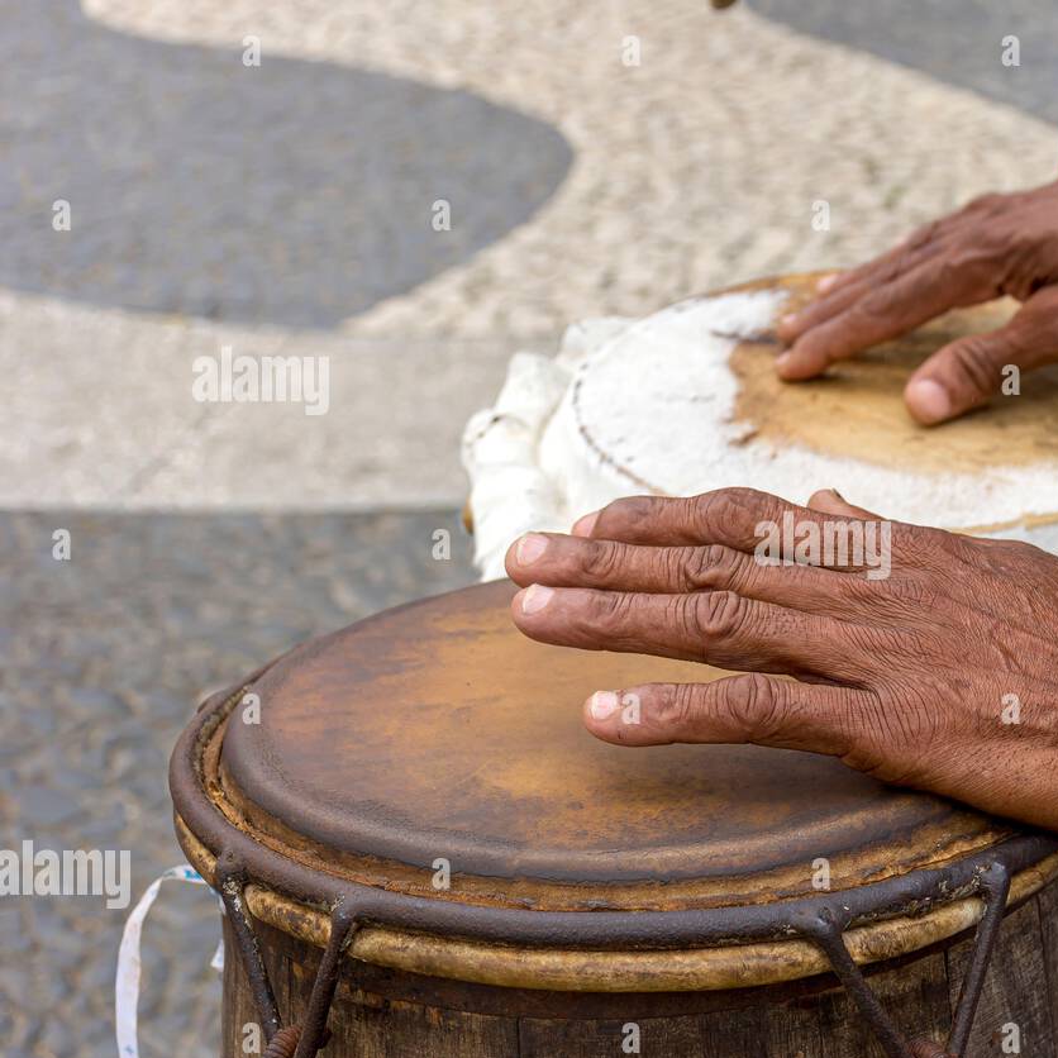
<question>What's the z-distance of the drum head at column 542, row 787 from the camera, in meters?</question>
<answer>0.704 meters</answer>
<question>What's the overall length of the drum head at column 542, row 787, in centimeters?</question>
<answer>21.0 centimeters</answer>
